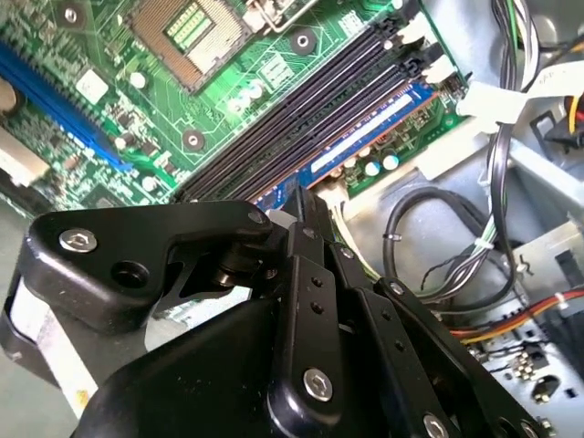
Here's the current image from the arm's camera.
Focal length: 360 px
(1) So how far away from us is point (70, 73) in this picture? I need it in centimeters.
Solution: 17.7 cm
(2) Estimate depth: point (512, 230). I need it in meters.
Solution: 0.221 m
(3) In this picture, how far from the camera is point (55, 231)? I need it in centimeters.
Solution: 6.8 cm
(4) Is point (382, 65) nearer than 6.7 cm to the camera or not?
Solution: no
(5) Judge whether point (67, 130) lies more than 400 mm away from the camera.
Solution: no
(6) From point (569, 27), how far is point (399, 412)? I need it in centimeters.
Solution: 19.5 cm
